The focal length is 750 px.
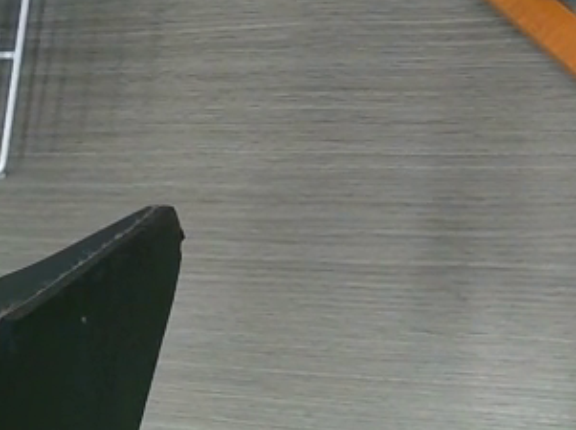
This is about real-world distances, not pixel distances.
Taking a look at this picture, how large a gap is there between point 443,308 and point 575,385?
66mm

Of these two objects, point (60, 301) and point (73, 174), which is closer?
point (60, 301)

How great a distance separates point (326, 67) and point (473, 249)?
4.57 inches

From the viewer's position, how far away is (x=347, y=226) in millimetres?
362

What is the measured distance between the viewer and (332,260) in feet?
1.195

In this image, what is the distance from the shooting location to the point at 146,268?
0.137m

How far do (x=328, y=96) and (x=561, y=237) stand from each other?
0.132 meters

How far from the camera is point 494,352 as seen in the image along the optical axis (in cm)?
33.3

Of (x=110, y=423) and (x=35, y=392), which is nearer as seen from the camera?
(x=35, y=392)

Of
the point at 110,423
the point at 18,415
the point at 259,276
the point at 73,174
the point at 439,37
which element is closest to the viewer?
the point at 18,415

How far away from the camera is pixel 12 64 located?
17.38 inches

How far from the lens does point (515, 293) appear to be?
332 millimetres

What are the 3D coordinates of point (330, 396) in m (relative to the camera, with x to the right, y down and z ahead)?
(0.021, 0.084, 0.360)

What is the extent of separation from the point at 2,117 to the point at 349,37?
0.204 meters

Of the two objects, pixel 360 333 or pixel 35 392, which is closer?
pixel 35 392

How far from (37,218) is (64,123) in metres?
0.053

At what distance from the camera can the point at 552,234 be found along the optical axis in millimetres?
327

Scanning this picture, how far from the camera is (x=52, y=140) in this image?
0.426 meters

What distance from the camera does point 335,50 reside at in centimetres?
37.1

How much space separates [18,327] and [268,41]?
30.8 cm

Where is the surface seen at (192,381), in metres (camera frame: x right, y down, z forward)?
(-0.045, 0.080, 0.385)

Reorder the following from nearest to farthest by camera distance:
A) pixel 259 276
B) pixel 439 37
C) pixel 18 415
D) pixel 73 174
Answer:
1. pixel 18 415
2. pixel 439 37
3. pixel 259 276
4. pixel 73 174

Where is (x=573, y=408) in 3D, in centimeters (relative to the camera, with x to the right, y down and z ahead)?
(12.3, 8.4, 32.0)
